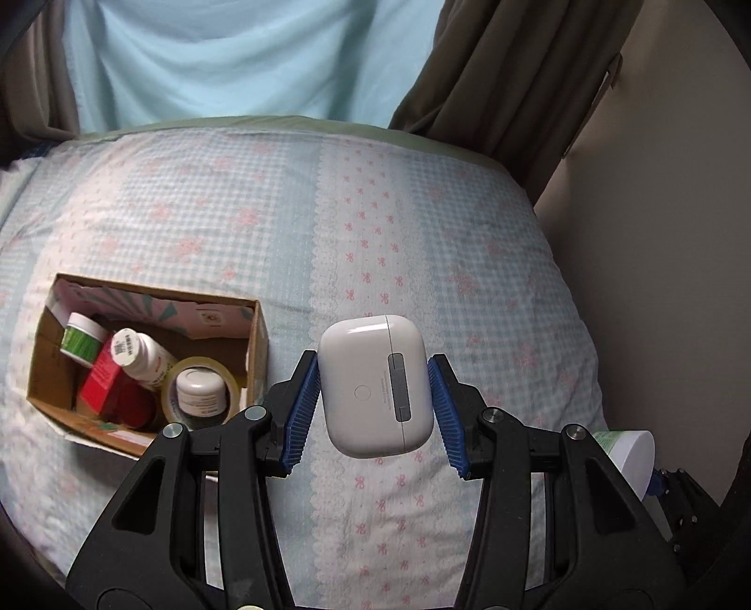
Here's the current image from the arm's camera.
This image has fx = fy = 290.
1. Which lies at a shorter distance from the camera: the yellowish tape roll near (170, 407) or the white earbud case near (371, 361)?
white earbud case
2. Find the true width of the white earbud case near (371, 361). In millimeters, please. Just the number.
41
